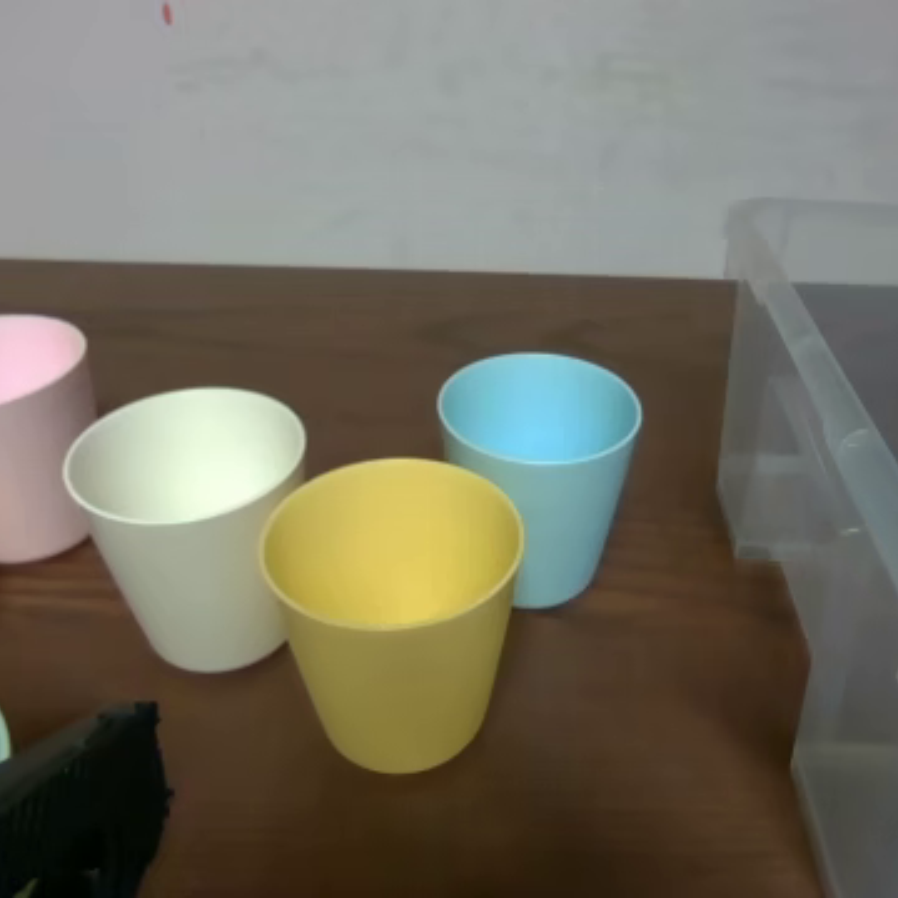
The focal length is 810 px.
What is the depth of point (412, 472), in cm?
27.0
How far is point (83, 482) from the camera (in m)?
0.26
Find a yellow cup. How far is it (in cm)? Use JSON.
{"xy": [392, 540], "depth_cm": 27.9}
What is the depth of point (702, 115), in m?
0.55
